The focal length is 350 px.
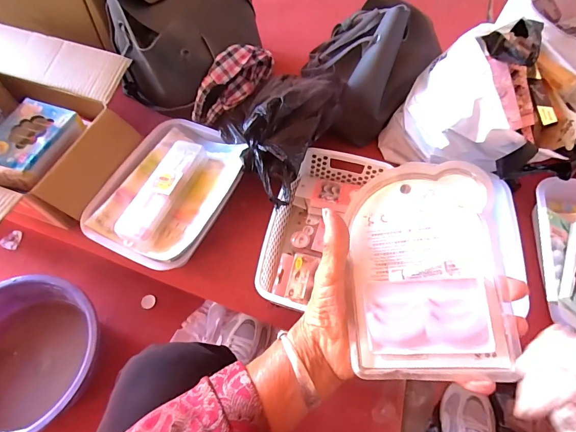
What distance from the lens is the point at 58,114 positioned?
0.65 m

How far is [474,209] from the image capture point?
0.796 feet

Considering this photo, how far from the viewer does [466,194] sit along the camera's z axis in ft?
0.81

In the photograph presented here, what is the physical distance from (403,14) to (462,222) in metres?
0.53

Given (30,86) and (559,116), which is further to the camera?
(30,86)

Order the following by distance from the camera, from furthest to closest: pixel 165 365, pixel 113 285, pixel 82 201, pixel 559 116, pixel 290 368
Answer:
pixel 113 285
pixel 82 201
pixel 559 116
pixel 165 365
pixel 290 368

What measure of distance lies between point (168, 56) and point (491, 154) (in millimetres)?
591

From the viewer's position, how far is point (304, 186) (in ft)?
2.19

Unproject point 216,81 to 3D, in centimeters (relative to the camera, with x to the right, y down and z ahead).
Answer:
(-13.7, -25.9, 67.0)

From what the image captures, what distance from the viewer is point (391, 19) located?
61.0 cm

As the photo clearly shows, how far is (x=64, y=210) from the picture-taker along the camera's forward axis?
0.65 meters

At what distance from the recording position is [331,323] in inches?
9.96

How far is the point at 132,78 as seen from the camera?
2.540 feet

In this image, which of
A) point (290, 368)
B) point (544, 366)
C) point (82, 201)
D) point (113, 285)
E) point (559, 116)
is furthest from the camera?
point (113, 285)

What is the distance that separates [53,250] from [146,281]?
34.6 cm

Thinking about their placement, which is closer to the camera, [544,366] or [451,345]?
[544,366]

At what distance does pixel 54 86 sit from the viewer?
0.70 meters

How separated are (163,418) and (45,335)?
2.111 feet

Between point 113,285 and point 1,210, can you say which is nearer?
point 1,210

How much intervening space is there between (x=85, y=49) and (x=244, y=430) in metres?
0.76

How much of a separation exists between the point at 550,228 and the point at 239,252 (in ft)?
1.78

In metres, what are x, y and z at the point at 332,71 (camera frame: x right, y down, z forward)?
(0.092, -0.298, 0.715)

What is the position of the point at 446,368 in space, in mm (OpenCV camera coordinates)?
(105, 101, 228)
